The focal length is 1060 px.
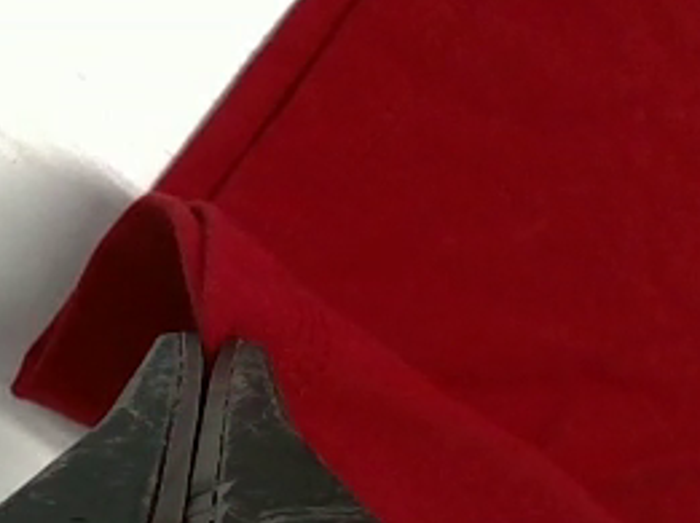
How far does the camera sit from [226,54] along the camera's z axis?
0.682 ft

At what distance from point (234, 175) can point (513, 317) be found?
0.265ft

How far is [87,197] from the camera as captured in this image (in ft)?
0.67

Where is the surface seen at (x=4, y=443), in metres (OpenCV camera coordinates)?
(-0.070, 0.037, 0.209)

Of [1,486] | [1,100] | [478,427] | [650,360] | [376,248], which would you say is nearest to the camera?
[1,100]

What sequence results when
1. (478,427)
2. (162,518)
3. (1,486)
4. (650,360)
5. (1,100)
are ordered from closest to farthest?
1. (162,518)
2. (1,100)
3. (1,486)
4. (478,427)
5. (650,360)

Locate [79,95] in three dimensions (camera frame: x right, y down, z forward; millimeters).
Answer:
(-52, -32, 197)

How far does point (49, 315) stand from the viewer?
0.21 metres

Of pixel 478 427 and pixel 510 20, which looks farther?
pixel 478 427

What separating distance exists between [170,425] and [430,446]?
0.15 metres

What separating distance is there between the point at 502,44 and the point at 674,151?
0.06 meters

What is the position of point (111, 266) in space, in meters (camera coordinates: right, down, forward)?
(-0.047, 0.001, 0.204)

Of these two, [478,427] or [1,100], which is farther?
[478,427]

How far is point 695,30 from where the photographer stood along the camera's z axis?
26.0 cm

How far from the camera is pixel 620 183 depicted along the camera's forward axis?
261 mm

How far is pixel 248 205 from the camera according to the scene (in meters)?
0.22

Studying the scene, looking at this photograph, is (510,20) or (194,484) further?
(510,20)

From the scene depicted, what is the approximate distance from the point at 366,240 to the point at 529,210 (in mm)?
43

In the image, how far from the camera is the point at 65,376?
0.21 meters

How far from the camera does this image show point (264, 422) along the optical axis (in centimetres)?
10.9

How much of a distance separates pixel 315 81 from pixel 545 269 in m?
0.08

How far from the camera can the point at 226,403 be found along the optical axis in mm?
115

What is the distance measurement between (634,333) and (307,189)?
0.335ft
